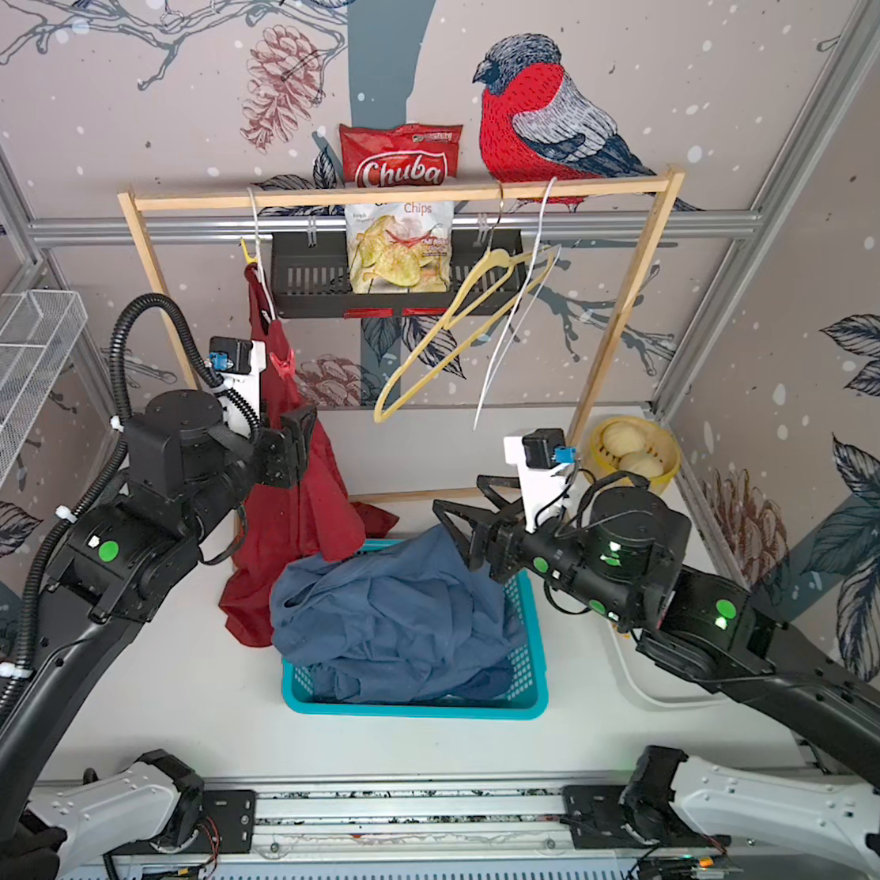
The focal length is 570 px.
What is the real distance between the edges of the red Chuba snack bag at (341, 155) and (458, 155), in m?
0.174
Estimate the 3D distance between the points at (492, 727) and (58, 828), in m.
0.558
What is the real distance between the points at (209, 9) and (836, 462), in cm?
107.1
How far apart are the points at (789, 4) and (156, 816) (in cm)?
124.9
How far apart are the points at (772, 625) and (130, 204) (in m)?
0.717
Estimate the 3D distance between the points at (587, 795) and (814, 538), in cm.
52.0
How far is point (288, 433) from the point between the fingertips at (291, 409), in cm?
10.3
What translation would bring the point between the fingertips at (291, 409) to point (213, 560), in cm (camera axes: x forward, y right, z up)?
-9.9, -6.1, -14.8
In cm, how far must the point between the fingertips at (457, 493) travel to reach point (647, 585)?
21.7
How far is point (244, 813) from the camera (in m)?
0.750
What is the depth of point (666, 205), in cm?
64.5
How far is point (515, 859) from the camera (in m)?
0.734
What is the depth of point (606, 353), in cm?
81.7
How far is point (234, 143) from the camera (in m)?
0.874
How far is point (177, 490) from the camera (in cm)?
44.1
